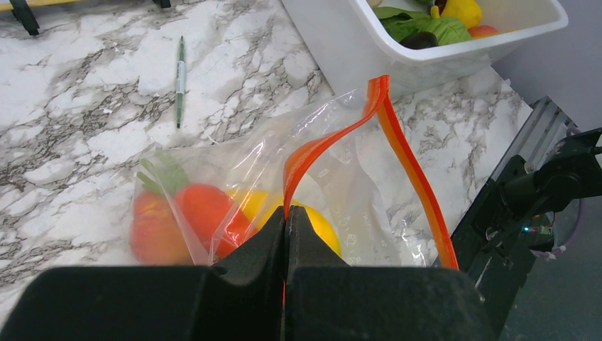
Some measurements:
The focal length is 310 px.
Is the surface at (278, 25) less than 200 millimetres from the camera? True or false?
false

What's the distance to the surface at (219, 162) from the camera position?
about 35.5 centimetres

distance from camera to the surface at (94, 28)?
about 36.7 centimetres

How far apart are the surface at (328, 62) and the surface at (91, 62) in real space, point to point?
about 29.1 centimetres

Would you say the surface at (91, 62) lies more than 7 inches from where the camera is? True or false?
true

